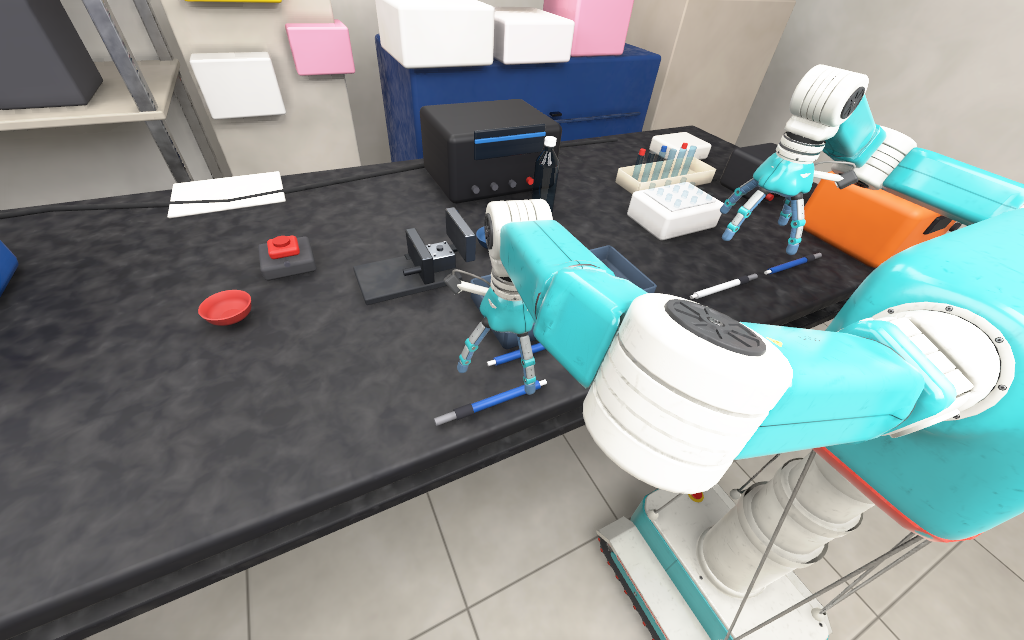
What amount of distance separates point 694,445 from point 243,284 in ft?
3.220

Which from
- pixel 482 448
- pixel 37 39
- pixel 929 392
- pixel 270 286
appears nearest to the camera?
pixel 929 392

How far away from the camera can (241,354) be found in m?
0.762

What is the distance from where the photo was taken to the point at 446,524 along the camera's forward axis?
4.417 ft

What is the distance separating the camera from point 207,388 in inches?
27.72

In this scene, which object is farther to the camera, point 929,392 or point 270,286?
point 270,286

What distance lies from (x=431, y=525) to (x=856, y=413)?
1310 mm

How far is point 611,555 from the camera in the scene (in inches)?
50.11

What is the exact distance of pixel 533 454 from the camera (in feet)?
5.076

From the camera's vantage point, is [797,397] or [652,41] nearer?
[797,397]

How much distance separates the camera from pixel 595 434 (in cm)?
24.7

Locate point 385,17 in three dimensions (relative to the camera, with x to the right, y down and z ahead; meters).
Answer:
(-0.447, -1.070, 1.456)

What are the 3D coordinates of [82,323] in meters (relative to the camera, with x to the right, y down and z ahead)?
(-0.826, 0.007, 0.791)

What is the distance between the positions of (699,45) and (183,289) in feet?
8.196

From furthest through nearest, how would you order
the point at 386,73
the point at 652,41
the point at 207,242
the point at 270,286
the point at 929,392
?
the point at 652,41 > the point at 386,73 > the point at 207,242 > the point at 270,286 > the point at 929,392

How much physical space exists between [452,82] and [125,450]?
1.506 metres

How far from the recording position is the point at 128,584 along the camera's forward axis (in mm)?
514

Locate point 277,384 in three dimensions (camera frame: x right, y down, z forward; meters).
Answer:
(-0.410, 0.113, 0.719)

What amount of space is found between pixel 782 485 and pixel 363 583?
1.142m

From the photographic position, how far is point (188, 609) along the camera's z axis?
1.140 m

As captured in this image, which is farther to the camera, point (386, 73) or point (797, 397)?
point (386, 73)

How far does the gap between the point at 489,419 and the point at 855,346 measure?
504mm

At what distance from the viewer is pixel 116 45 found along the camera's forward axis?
1236 mm
